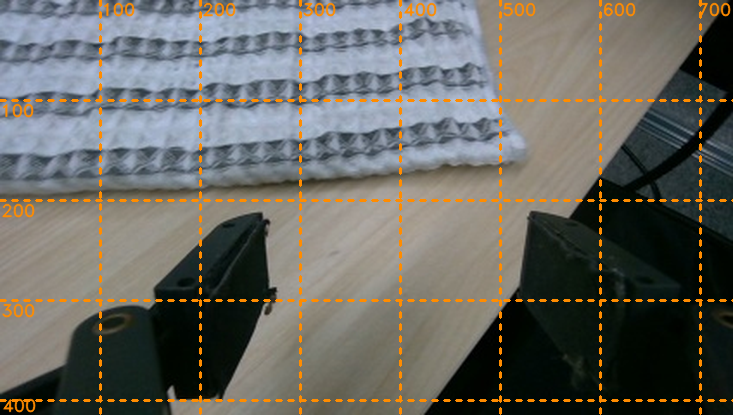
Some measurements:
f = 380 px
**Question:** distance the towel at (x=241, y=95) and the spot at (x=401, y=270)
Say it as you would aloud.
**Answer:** four inches

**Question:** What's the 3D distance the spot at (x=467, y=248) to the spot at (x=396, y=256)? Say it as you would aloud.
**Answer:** one inch

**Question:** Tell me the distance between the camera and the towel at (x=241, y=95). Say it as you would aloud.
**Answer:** seven inches

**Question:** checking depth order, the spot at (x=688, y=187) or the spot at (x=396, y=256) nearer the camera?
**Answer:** the spot at (x=396, y=256)

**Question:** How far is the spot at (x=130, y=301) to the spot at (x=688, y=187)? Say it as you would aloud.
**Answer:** forty-six inches

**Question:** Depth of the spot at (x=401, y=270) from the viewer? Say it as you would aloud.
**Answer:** five inches

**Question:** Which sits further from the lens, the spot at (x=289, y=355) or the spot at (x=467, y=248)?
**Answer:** the spot at (x=467, y=248)

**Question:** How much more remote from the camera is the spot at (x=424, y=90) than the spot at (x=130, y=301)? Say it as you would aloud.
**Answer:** two inches

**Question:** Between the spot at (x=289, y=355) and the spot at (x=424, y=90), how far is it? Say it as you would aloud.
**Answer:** five inches

